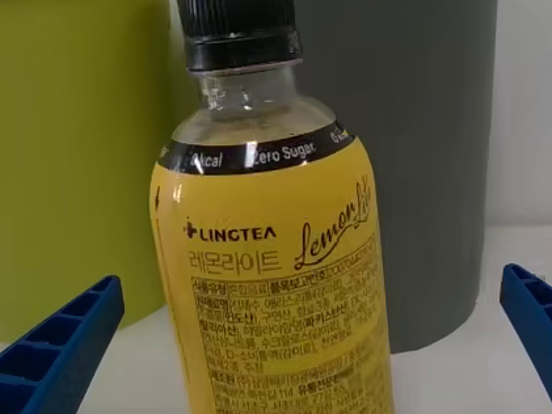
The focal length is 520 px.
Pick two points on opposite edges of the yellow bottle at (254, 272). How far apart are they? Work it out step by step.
Actual size: about 5.7 cm
Opposite edges: (164, 281), (381, 260)
Size in the image = sqrt((381 - 164)^2 + (281 - 260)^2) = 218 px
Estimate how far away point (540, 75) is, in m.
0.41
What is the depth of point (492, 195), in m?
0.44
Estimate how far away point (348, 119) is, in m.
0.25
